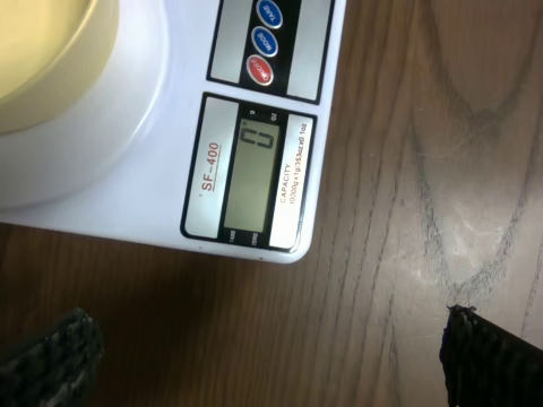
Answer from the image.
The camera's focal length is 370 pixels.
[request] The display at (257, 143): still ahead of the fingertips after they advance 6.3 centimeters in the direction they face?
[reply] yes
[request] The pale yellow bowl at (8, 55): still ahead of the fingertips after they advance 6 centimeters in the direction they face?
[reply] yes
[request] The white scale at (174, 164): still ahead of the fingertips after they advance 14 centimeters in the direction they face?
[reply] no
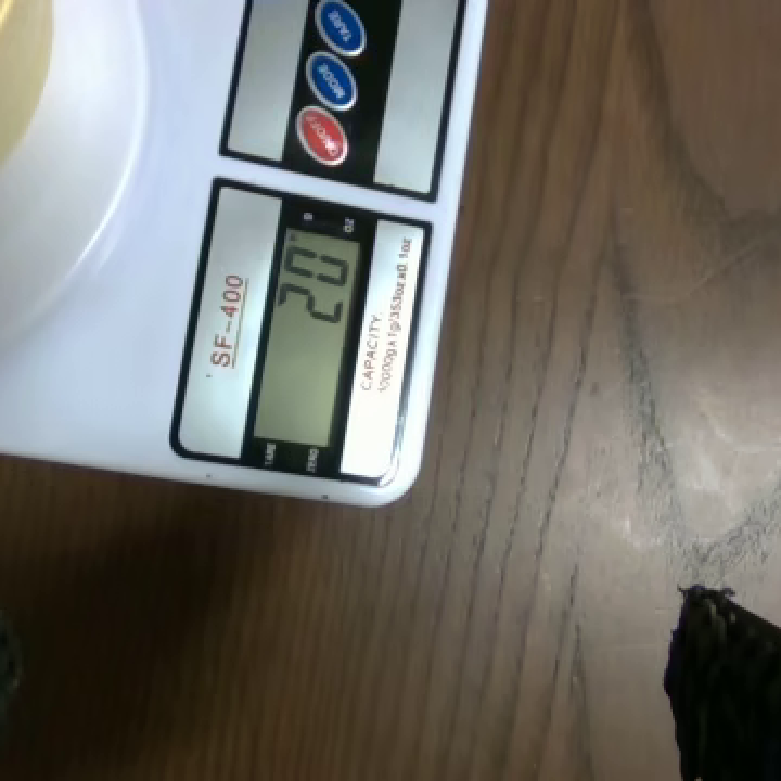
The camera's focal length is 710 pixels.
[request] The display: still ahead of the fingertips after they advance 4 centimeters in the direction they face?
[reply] yes
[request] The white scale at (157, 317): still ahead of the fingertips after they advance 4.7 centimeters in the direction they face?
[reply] yes
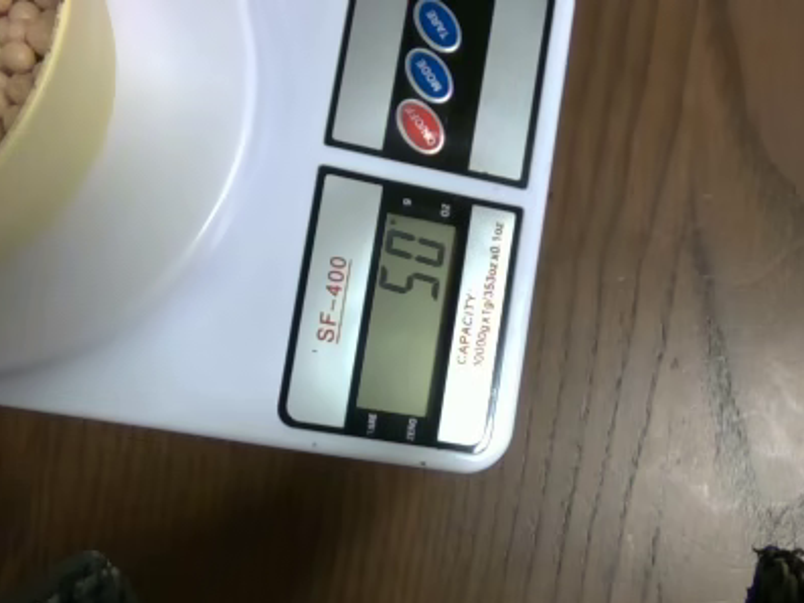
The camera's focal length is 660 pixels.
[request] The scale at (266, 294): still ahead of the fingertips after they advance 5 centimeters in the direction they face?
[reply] yes
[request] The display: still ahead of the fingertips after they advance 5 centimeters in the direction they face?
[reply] yes
